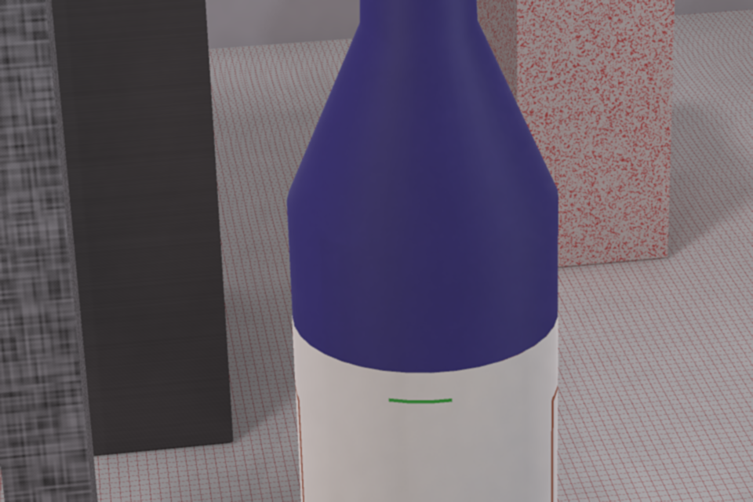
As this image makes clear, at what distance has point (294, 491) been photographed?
243.1 cm

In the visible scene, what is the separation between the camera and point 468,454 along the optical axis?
0.633 meters

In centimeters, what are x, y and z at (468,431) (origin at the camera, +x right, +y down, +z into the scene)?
(2.5, 5.0, 63.0)

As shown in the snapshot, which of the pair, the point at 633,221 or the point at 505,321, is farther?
the point at 633,221

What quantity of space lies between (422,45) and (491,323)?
0.255 feet

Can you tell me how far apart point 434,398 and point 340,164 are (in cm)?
6.9

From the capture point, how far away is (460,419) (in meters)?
0.627

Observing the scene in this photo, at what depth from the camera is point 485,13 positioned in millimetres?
2977

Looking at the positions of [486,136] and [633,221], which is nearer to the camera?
[486,136]

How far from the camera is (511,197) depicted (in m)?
0.613

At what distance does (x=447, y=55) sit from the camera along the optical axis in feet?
1.985

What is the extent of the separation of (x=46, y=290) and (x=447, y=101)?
1183 millimetres

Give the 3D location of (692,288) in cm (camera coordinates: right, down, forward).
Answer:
(39.4, 4.6, 284.8)

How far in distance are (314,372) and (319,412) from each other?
0.47 inches

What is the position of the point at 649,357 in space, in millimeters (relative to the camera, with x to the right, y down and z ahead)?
(321, 125, 2684)

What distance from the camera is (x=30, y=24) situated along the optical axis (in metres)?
1.664

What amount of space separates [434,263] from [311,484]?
3.53 inches

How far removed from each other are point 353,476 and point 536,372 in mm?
59

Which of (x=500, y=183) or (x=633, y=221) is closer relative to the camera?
(x=500, y=183)

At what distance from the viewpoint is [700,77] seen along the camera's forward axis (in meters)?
3.515

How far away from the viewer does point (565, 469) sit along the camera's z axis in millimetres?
2456
